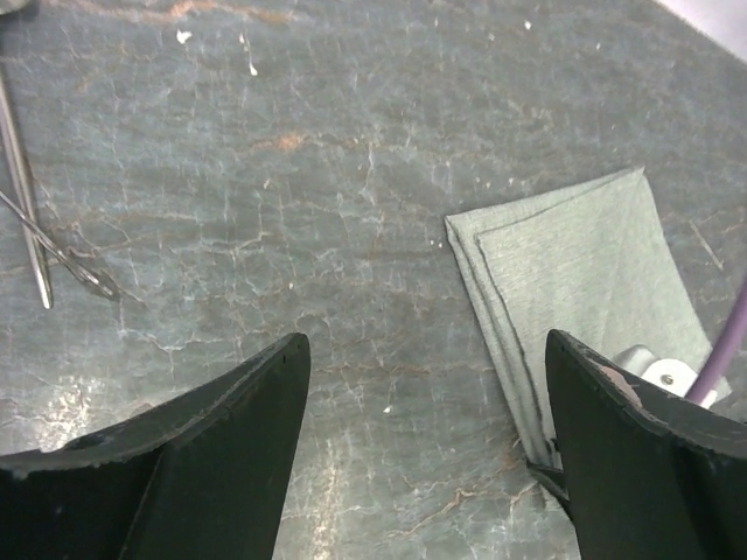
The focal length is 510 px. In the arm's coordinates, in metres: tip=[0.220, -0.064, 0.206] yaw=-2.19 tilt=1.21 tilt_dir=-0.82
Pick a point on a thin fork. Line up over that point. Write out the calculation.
Thin fork: pixel (28, 223)
Where the gripper would land: (282, 389)
Gap right in the image ≈ -0.142 m
Gap up in the image ≈ 0.082 m
Image right, in the arm's axes = (cos(yaw), sin(yaw)) = (cos(-2.19), sin(-2.19)) = (-0.580, -0.814)
Image up, in the arm's axes = (-sin(yaw), cos(yaw)) = (0.814, -0.580)
Move = gap right × image right + gap up × image up = -0.142 × (-0.580, -0.814) + 0.082 × (0.814, -0.580) = (0.149, 0.068) m
Target = tip + move = (0.220, -0.064) + (0.149, 0.068) = (0.369, 0.004) m
Distance to move = √(0.149² + 0.068²) = 0.164 m
Lined up to begin with (within 0.02 m)? 0.164 ≥ 0.02, so no
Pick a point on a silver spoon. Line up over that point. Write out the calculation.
Silver spoon: pixel (13, 153)
Where the gripper would land: (282, 389)
Gap right in the image ≈ -0.157 m
Gap up in the image ≈ 0.122 m
Image right, in the arm's axes = (cos(yaw), sin(yaw)) = (cos(-2.19), sin(-2.19)) = (-0.580, -0.814)
Image up, in the arm's axes = (-sin(yaw), cos(yaw)) = (0.814, -0.580)
Move = gap right × image right + gap up × image up = -0.157 × (-0.580, -0.814) + 0.122 × (0.814, -0.580) = (0.190, 0.057) m
Target = tip + move = (0.220, -0.064) + (0.190, 0.057) = (0.410, -0.007) m
Distance to move = √(0.190² + 0.057²) = 0.198 m
Lined up to begin with (within 0.02 m)? 0.198 ≥ 0.02, so no
